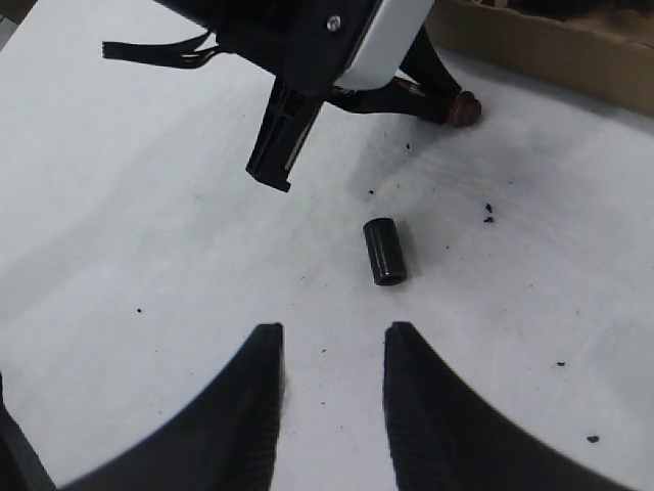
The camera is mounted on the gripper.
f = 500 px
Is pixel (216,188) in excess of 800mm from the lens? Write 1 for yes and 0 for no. 0
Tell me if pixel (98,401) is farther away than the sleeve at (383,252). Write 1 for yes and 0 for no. 1
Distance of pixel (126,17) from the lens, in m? 0.492m.
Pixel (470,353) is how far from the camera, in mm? 239mm.
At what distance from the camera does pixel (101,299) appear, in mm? 368mm.
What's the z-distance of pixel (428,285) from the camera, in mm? 259mm.
